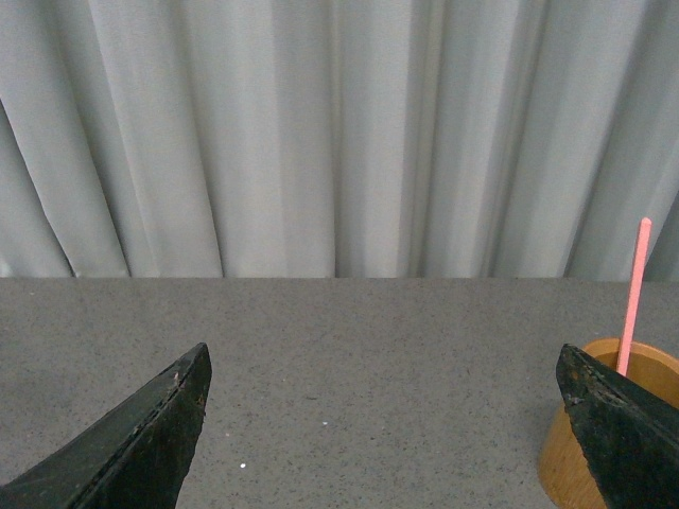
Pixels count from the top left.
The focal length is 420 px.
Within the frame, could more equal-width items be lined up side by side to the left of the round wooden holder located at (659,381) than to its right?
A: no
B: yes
B: yes
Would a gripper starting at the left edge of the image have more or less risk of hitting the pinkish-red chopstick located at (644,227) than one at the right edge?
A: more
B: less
B: less
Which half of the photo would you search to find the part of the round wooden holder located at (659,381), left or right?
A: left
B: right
B: right
